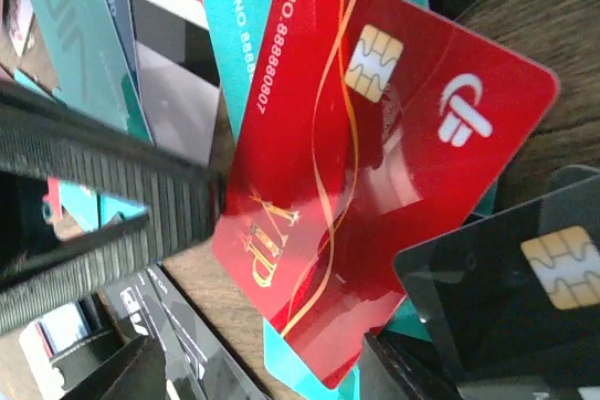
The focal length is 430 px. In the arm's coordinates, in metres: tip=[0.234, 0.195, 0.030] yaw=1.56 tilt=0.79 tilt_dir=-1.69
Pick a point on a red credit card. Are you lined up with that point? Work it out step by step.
Red credit card: at (387, 113)
Where the gripper would land if it went straight down: (310, 330)
Offset right in the image ≈ 0.015 m
Offset up in the image ≈ 0.054 m
Image right, in the arm's axes = (cos(yaw), sin(yaw)) = (cos(1.56), sin(1.56)) = (0.011, 1.000)
Image up, in the arm's axes = (-sin(yaw), cos(yaw)) = (-1.000, 0.011)
Move = offset right × image right + offset up × image up = 0.015 × (0.011, 1.000) + 0.054 × (-1.000, 0.011) = (-0.054, 0.016) m
New position = tip + move = (0.234, 0.195) + (-0.054, 0.016) = (0.180, 0.211) m
Length of the move = √((-0.054)² + 0.016²) = 0.056 m
Lined up (within 0.02 m)? 0.056 ≥ 0.02, so no
